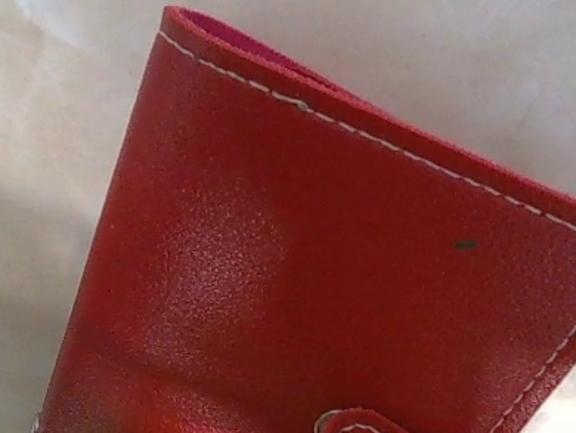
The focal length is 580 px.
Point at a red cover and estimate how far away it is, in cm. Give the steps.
Position in the image: (304, 257)
Endpoints: (92, 251), (548, 391)
Span in the image = sqrt((548 - 92)**2 + (391 - 251)**2) = 477 px
Actual span ~ 7.5 cm
Distance = focal length * actual span / span in the image = 580 * 7.5 / 477 = 9.1 cm
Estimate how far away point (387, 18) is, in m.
0.086
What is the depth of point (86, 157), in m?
0.102
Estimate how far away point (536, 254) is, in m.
0.080
